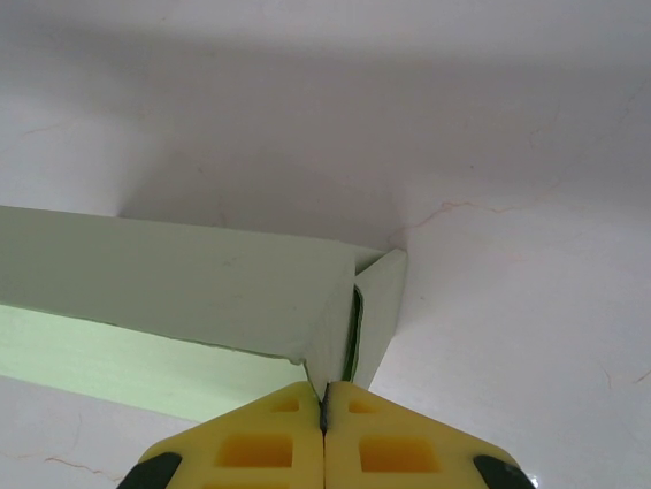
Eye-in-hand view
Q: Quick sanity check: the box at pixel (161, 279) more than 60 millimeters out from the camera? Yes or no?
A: yes
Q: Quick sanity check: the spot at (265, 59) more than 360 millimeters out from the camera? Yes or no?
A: no
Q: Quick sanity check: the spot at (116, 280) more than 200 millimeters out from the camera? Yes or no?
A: no
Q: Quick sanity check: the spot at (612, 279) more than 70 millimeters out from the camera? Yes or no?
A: yes
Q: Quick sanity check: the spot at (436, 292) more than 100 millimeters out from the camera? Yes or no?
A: yes
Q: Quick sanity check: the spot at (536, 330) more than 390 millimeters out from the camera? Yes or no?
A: no
